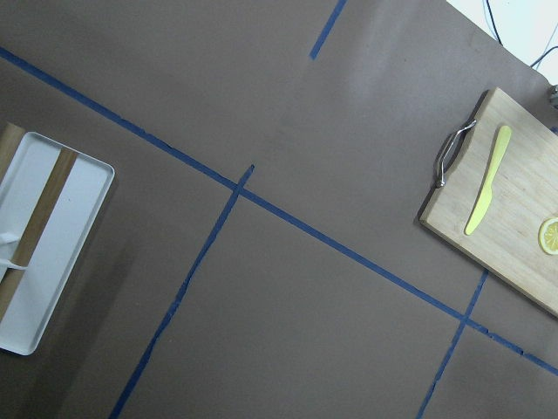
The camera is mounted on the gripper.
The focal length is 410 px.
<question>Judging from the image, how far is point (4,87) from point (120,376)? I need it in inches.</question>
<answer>14.5 inches</answer>
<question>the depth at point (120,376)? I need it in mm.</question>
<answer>501 millimeters</answer>
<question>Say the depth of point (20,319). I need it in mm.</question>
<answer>472 millimeters</answer>
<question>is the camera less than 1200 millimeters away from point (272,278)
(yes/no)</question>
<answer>Yes</answer>
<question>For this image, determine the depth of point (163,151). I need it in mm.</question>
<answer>509 millimeters</answer>
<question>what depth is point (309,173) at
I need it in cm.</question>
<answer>55.8 centimeters</answer>
